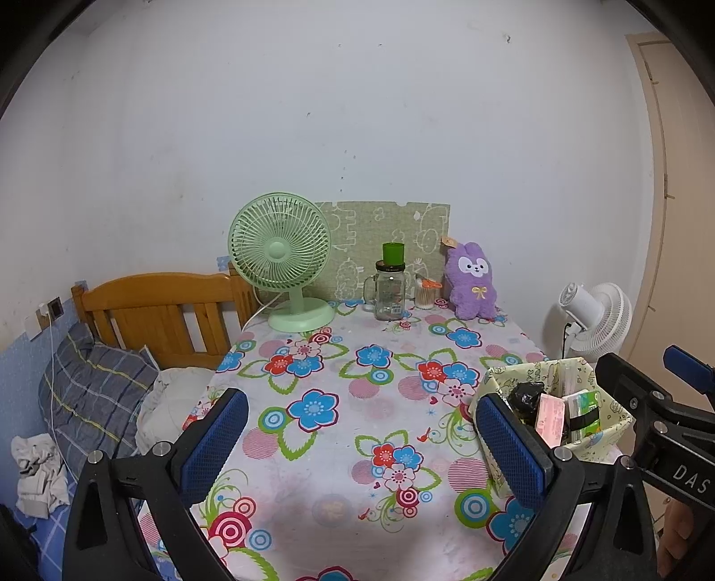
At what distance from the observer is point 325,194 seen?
2.241 ft

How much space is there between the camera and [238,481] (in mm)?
283

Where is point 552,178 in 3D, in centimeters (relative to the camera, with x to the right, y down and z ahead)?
(62.1, -43.2, 65.1)

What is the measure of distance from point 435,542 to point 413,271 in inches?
26.92

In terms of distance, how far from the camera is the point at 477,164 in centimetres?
64.8

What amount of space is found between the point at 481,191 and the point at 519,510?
0.757m

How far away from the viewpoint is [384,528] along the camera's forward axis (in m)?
0.236

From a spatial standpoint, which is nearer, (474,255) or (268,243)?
(268,243)

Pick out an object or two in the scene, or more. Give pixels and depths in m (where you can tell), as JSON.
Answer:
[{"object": "green desk fan", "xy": [286, 259], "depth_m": 0.524}, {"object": "flowered table", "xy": [358, 402], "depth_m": 0.428}, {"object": "pale patterned fabric box", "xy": [603, 429]}, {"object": "purple plush rabbit", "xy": [473, 282], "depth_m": 0.670}]

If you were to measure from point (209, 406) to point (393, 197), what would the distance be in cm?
65.3

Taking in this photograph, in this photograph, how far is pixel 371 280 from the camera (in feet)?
2.502

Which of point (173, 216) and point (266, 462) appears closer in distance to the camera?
point (266, 462)

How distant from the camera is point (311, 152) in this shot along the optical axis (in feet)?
2.069

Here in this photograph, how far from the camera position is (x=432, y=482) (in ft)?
0.948

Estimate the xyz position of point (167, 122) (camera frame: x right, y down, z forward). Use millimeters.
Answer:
(-592, -583, 533)

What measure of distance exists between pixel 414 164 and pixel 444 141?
0.116 meters

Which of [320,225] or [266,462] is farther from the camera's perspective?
[320,225]

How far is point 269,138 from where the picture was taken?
60.4 centimetres
